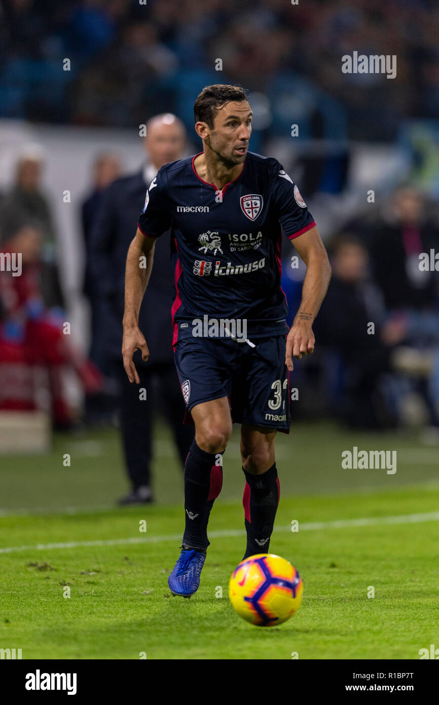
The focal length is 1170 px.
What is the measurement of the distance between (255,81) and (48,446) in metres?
8.86

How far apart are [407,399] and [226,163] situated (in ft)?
34.7

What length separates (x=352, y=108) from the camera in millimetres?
19531

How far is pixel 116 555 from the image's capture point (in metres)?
6.84

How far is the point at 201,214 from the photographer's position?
5594 millimetres

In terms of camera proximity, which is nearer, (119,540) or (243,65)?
(119,540)

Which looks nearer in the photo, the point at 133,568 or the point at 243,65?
the point at 133,568

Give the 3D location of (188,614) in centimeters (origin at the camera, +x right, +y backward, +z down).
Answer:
(-14, -516, 115)

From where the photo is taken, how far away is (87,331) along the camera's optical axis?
50.4ft

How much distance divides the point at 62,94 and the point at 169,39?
3.26m

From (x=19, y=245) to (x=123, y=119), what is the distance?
3896 millimetres

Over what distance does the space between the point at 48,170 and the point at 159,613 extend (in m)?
11.2

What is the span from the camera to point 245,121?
5488 millimetres

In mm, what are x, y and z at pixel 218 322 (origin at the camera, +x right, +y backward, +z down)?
(-6, -5711, -147)

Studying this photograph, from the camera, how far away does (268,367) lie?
5715 millimetres

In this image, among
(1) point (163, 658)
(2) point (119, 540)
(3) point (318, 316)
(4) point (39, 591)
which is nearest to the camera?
(1) point (163, 658)

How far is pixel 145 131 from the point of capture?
12055 mm

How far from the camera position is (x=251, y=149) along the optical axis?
16328 mm

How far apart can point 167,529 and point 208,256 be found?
2.80m

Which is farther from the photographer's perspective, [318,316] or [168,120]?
[318,316]

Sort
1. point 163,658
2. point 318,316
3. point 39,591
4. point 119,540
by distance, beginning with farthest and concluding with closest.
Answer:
point 318,316
point 119,540
point 39,591
point 163,658

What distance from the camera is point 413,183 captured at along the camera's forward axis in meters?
18.2

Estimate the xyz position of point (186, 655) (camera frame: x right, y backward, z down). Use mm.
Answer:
(-124, -4363, 1127)
